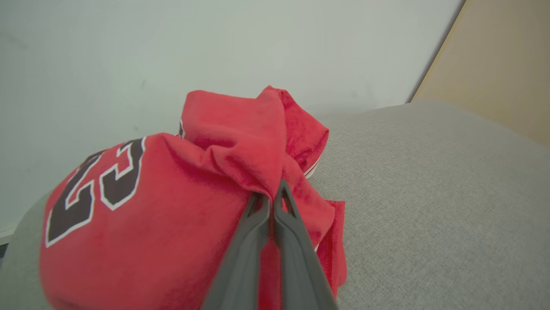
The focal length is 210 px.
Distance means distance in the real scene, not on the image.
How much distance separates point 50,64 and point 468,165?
2.051 ft

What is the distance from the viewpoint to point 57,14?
0.882 ft

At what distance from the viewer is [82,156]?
40.1 centimetres

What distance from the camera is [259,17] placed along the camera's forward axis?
1.380 feet

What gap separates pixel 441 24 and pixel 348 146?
77.1cm

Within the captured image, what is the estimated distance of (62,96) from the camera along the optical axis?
33.0 centimetres

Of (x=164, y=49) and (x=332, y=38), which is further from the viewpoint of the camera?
(x=332, y=38)

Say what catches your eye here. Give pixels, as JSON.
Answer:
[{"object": "grey upholstered seat", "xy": [429, 193]}]

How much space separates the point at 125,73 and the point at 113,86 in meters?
0.032

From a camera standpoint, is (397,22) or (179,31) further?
(397,22)

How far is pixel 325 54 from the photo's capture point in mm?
567

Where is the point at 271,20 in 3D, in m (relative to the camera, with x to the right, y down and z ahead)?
(-0.006, -0.323, 0.437)

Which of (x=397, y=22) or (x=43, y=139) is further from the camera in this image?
(x=397, y=22)

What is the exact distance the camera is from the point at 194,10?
0.358 metres

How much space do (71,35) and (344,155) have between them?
43.4 cm

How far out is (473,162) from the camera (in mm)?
279

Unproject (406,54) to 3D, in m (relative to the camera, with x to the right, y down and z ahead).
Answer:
(0.456, -0.407, 0.699)

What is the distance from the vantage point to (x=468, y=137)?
1.124ft
